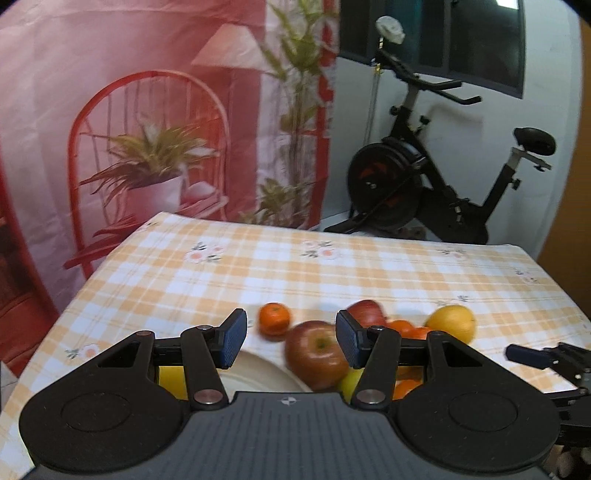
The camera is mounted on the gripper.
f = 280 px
open gripper how much for the orange fruit at x=273, y=317? Answer: Width-wise, the orange fruit at x=273, y=317 comes in at 0.03 m.
how far is the lemon at x=456, y=320 from the orange fruit at x=273, y=317 in real life Answer: Going straight from the orange fruit at x=273, y=317 to the lemon at x=456, y=320 covers 0.20 m.
The orange-and-white checked cloth at x=179, y=274 or the orange fruit at x=273, y=317: which one is farther away from the camera? Answer: Between the orange fruit at x=273, y=317 and the orange-and-white checked cloth at x=179, y=274, the one that lies farther from the camera is the orange-and-white checked cloth.
What depth would a depth sensor at the camera report for the lemon at x=456, y=320? Answer: From the viewpoint of this photo, the lemon at x=456, y=320 is 0.26 m away.
